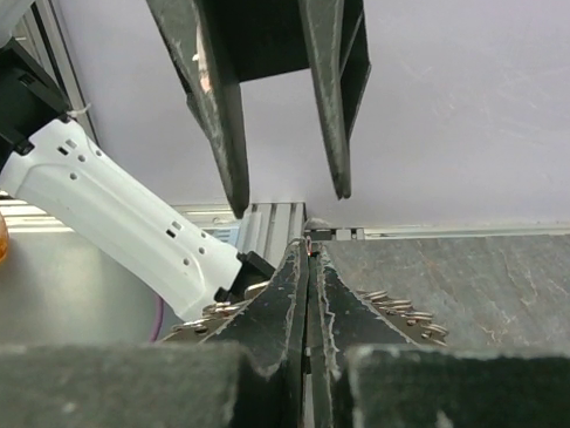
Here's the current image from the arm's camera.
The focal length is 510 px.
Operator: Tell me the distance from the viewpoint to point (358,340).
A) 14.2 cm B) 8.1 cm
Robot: B) 8.1 cm
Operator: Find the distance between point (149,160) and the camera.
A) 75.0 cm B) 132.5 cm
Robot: A) 75.0 cm
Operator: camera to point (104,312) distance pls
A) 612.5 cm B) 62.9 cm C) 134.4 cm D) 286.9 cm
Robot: B) 62.9 cm
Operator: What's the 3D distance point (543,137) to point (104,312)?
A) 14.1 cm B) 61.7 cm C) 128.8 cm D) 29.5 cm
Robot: B) 61.7 cm
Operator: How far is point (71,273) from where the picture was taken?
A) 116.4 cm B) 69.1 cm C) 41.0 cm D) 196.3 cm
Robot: B) 69.1 cm
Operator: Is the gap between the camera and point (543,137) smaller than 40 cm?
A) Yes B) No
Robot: B) No
